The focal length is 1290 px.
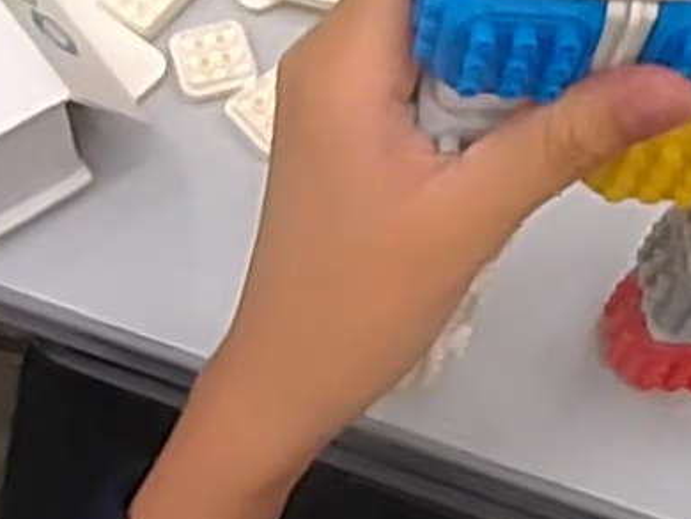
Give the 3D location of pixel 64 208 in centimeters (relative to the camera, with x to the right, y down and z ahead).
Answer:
(-9.5, -1.7, 42.7)

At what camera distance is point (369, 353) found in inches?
11.48

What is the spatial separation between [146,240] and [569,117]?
21.1 cm

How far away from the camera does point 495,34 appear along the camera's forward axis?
0.802ft

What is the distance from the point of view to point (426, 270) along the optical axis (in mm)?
281

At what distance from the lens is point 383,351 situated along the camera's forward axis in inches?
11.47

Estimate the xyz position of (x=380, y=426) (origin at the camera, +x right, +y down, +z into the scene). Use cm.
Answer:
(1.0, 5.2, 40.5)

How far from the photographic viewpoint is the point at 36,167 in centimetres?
41.0

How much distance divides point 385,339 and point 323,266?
0.071 ft

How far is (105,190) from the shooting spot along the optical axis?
0.432 m

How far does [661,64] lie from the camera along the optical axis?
9.90 inches

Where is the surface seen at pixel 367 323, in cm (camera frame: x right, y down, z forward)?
(0.5, 1.4, 28.7)

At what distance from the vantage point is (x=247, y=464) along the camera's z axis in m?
0.305

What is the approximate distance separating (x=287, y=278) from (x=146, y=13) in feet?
0.663

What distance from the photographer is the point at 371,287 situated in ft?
0.933
